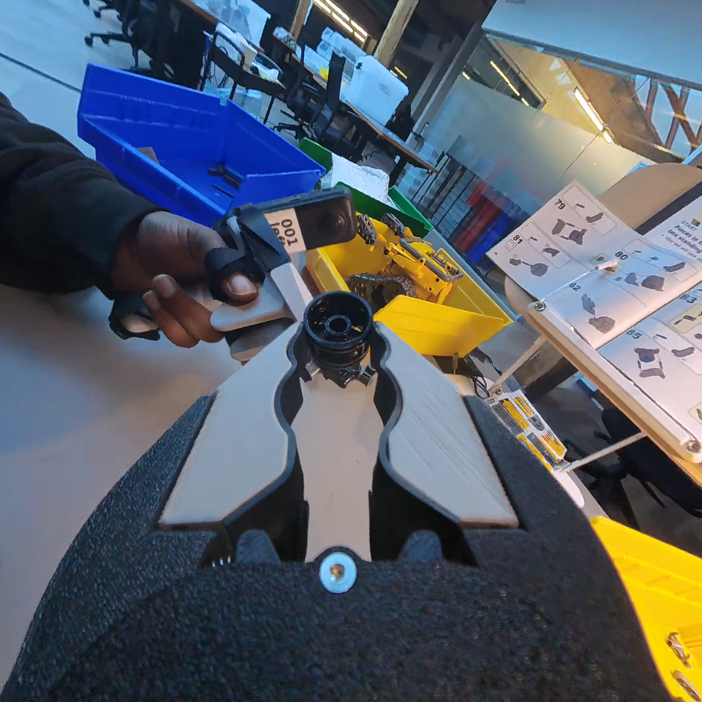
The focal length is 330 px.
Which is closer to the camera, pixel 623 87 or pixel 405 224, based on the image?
pixel 405 224

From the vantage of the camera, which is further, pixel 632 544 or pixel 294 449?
pixel 632 544

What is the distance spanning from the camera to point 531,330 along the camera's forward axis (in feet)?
12.997

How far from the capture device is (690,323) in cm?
34.2

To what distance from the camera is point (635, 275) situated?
0.375 m

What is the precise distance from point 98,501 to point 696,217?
602 millimetres

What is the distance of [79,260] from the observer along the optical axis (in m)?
0.234

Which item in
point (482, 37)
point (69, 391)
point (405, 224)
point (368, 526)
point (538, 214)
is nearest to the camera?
point (69, 391)

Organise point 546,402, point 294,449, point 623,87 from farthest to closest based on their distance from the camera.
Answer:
1. point 623,87
2. point 546,402
3. point 294,449

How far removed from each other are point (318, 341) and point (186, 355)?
203mm

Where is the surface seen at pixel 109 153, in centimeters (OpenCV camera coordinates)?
(-29.0, -23.4, 39.1)

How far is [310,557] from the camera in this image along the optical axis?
222mm

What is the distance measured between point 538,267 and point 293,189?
380 mm

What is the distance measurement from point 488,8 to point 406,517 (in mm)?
7477

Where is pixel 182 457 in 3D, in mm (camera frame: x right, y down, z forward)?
(-39, 25, 73)

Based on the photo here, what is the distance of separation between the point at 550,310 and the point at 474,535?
1.318 feet

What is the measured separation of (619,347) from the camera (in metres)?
0.361

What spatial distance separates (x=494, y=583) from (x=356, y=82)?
14.987ft

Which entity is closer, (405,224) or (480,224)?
(405,224)

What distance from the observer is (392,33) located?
4418mm

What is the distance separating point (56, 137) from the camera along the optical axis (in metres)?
0.246

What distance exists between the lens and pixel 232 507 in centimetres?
6.3

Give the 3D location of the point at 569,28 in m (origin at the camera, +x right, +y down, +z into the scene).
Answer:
(2.503, -3.697, 3.991)
